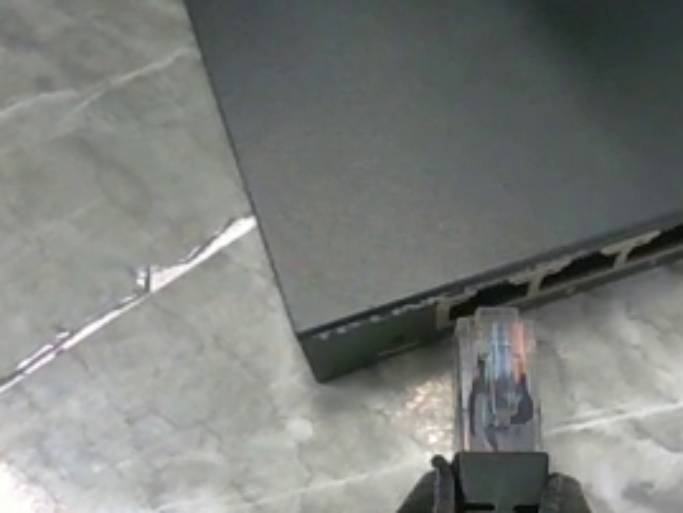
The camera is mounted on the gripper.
[request] Distance of pixel (166, 478) from the lens?
[a] 16 cm
[b] 24 cm
[c] 37 cm
[reply] a
[request] Guess how far pixel (331, 316) is from the lens.
[a] 28 cm
[b] 14 cm
[reply] b
[request] Tell me how far it is between pixel (166, 478) and pixel (300, 262).
[a] 4 cm
[b] 8 cm
[reply] a
[request] What is the true 3D distance from pixel (443, 113) to pixel (331, 316)? Answer in centimeters. Round it.
[reply] 3 cm.
[request] What is the distance between the camera and pixel (443, 113)?
[a] 15 cm
[b] 8 cm
[reply] a
